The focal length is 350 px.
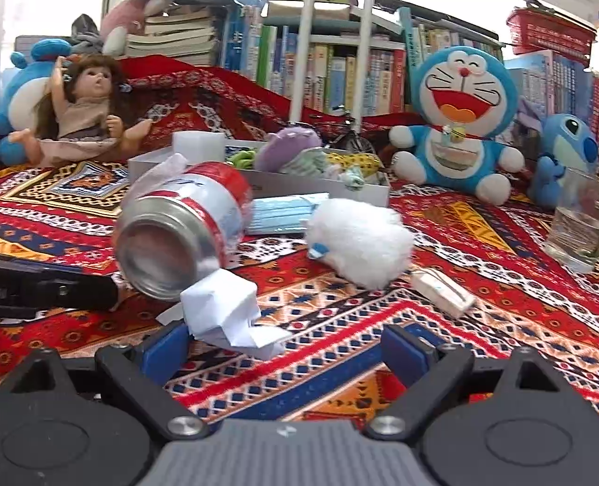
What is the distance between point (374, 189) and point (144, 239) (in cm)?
23.4

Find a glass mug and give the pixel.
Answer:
[581,226]

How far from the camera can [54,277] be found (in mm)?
125

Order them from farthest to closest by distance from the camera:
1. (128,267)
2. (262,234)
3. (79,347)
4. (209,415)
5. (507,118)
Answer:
1. (507,118)
2. (262,234)
3. (128,267)
4. (79,347)
5. (209,415)

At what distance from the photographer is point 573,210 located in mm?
281

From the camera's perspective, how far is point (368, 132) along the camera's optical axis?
1.940 ft

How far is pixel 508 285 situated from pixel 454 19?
61.5 centimetres

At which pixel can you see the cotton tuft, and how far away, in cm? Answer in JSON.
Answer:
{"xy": [362, 239], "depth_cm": 22.0}

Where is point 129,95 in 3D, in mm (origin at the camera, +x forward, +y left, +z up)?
(537, 306, 270)

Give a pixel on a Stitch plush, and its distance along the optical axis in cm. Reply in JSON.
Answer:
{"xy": [567, 151], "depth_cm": 43.9}

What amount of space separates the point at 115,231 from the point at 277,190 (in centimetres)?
20.0

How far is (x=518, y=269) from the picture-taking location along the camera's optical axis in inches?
10.70

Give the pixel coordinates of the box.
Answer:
(315, 188)

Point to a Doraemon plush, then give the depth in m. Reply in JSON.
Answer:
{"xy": [464, 109], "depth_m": 0.445}

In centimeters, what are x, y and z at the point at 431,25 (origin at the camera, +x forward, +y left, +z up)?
(55.9, -26.7, 43.3)

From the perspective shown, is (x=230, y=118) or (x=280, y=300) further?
(x=230, y=118)

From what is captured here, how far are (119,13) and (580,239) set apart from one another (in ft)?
2.806

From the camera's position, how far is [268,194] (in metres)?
0.351

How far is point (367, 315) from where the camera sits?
0.645 feet

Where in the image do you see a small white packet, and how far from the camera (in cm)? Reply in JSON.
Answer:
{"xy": [446, 291], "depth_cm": 20.8}

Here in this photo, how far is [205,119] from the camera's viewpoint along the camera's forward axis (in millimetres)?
597

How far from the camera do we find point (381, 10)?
0.594 meters

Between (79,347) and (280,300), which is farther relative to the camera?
(280,300)
